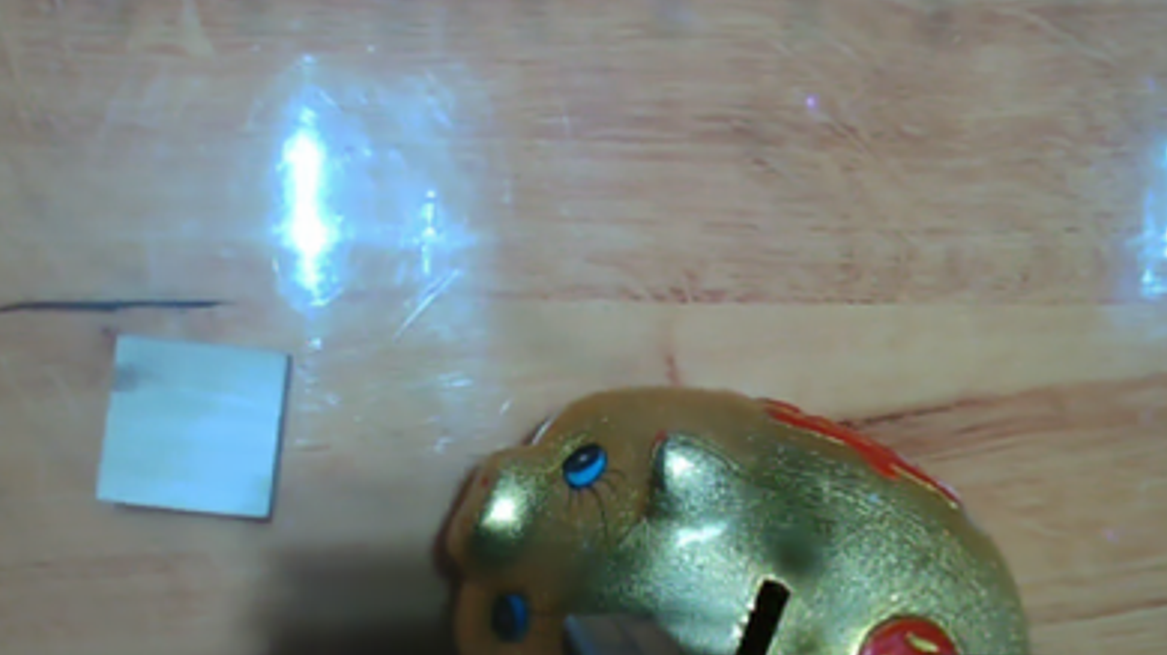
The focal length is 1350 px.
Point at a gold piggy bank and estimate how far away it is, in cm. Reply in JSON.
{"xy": [695, 509], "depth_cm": 33.5}
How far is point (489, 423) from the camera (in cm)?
44.6
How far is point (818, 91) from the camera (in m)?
0.453
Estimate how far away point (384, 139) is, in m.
0.446
